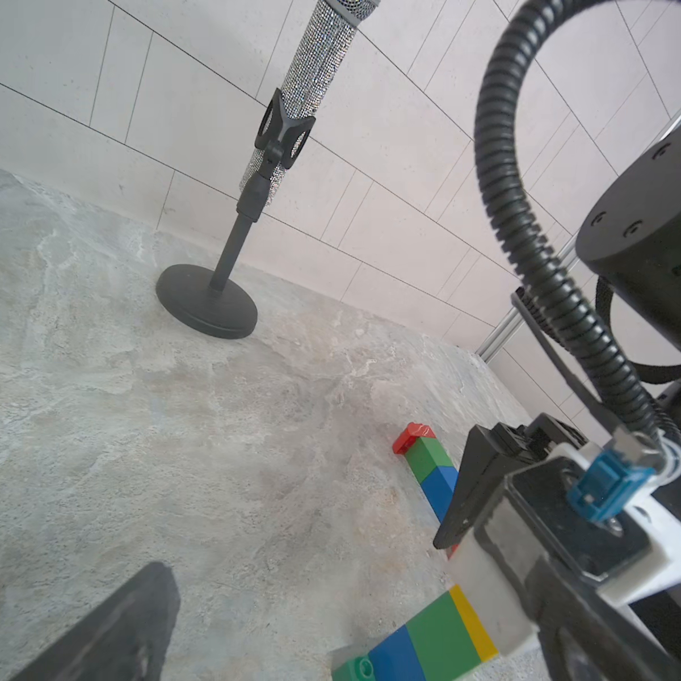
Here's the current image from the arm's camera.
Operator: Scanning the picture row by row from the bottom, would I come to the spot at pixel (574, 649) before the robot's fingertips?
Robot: Yes.
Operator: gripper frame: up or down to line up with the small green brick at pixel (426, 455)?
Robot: For pointing at the small green brick at pixel (426, 455), the required vertical shift in the gripper's frame is down.
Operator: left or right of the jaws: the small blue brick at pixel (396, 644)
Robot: From the hand's current position, the small blue brick at pixel (396, 644) is to the right.
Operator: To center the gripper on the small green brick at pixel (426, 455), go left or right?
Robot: To grasp the small green brick at pixel (426, 455), the jaws have to slide right.
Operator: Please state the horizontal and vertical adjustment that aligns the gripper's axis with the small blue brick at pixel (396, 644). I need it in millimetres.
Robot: The alignment correction needed for the small blue brick at pixel (396, 644) in the gripper's frame is 24 mm right and 164 mm down.
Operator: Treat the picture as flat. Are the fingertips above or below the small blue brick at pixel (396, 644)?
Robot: In the picture, the fingertips are above the small blue brick at pixel (396, 644).
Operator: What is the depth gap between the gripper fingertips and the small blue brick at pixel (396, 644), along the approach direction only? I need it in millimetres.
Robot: The remaining forward travel before the fingers are even with the small blue brick at pixel (396, 644) is 71 mm.
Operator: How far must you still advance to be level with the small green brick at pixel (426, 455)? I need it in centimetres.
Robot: The axial distance from the jaws to the small green brick at pixel (426, 455) is 26.3 cm.
